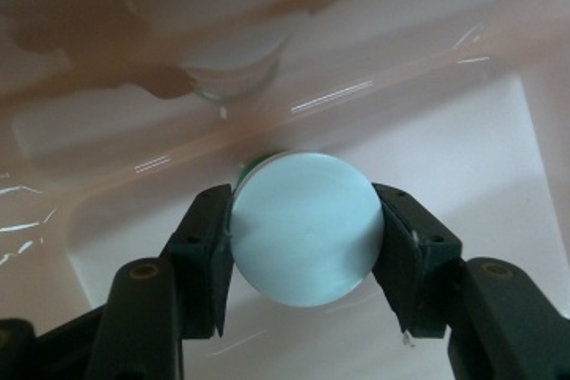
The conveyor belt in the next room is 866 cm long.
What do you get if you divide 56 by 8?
Dividing 56 by 8 gives 7.
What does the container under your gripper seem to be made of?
Glossy plastic
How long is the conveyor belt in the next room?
The conveyor belt in the next room is 866 cm long.
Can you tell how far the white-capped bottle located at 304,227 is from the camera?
0.089 m.
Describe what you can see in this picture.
Two dark gripper fingers are holding a round, pale blue-white object, seen from above, inside a shiny white container.
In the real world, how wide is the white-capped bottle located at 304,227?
0.040 m.
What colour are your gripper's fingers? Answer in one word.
Black
